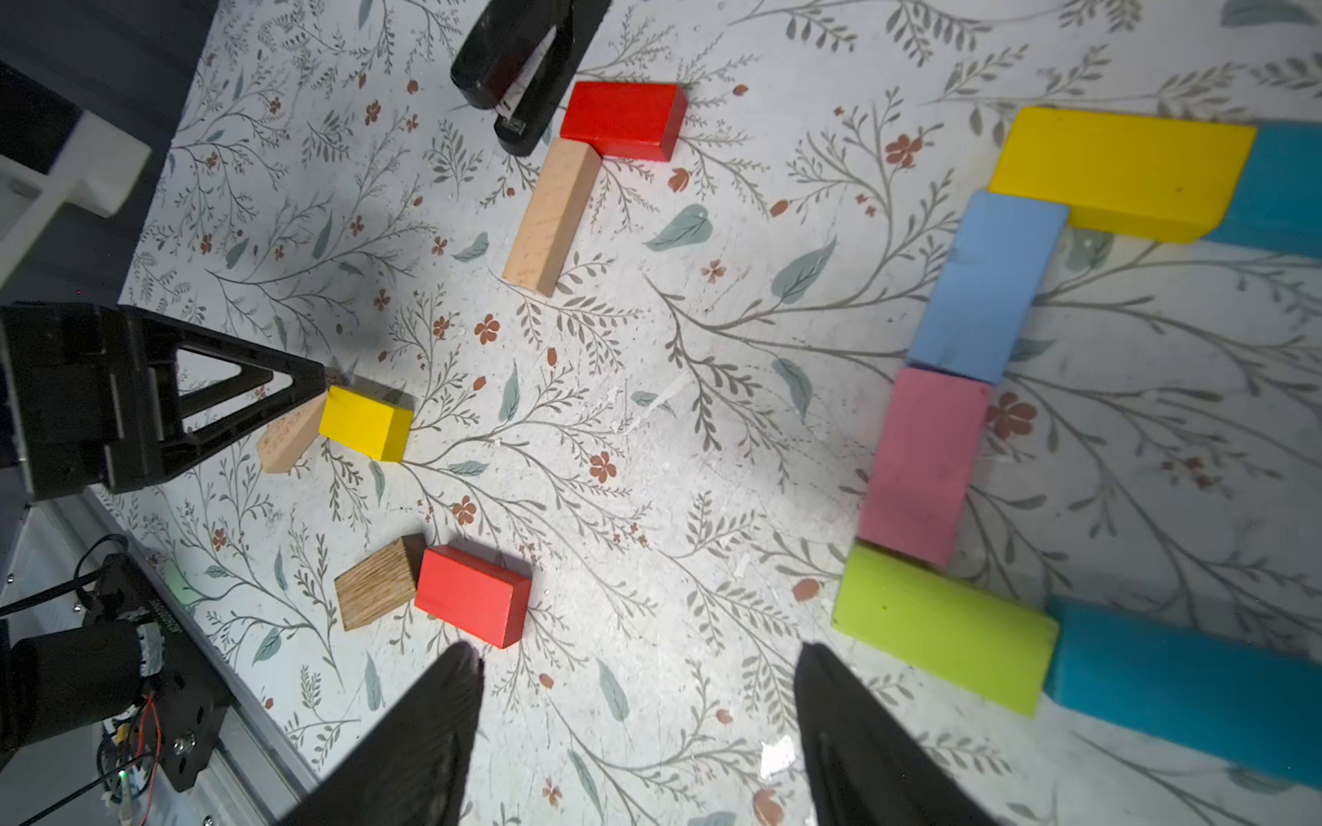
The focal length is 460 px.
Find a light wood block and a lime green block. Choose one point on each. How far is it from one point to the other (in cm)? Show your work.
Light wood block: at (571, 164), depth ≈ 23.8 cm
Lime green block: at (938, 623), depth ≈ 15.5 cm
Gap in the image plane ≈ 22.8 cm
Depth gap = 23.8 − 15.5 = 8.3 cm
Distance = √(gap in the image plane² + depth gap²) = √(22.8² + 8.3²) = 24.3 cm
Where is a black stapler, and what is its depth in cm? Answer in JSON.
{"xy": [511, 27], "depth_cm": 22.6}
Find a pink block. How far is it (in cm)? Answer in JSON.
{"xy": [938, 405], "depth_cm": 16.2}
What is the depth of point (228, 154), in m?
0.403
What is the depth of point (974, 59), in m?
0.185
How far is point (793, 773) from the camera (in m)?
0.180
